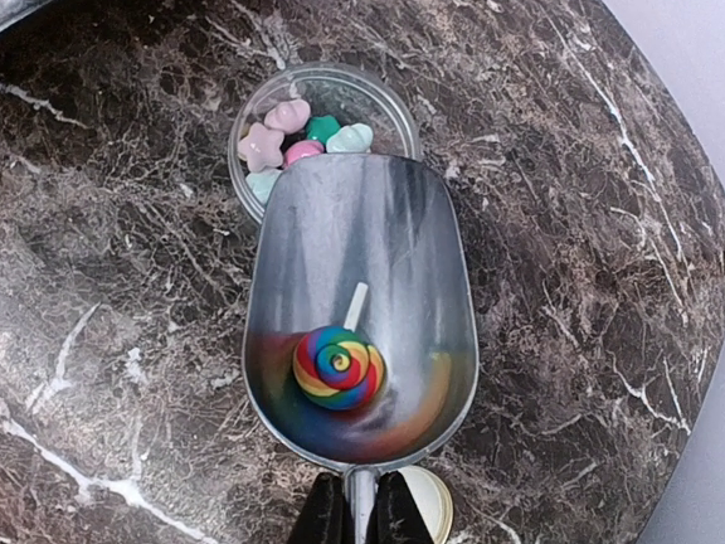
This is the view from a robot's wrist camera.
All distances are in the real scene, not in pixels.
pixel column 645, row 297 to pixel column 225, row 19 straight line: 0.392m.
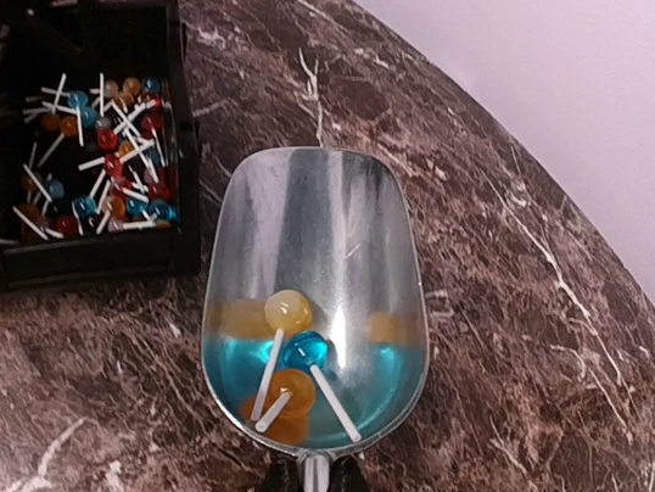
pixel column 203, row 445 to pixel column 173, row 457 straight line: 0.019m.
